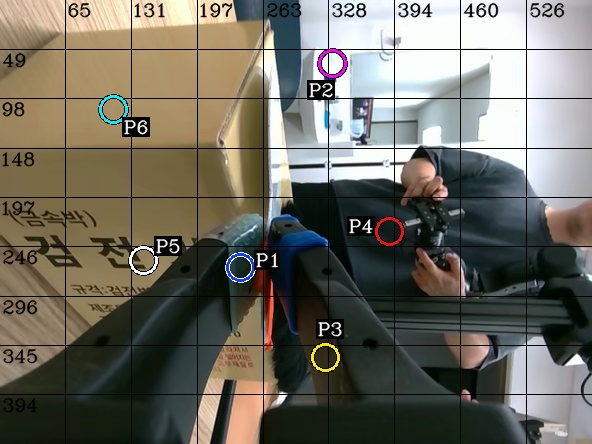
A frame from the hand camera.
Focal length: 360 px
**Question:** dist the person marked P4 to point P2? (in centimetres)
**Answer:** 181.2

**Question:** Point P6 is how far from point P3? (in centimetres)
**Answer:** 9.9

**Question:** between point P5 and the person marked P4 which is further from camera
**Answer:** person marked P4

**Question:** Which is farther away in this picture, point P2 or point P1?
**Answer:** point P2

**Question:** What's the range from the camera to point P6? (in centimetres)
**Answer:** 11.4

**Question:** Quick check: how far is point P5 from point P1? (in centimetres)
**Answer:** 5.8

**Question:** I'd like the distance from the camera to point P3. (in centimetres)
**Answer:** 7.5

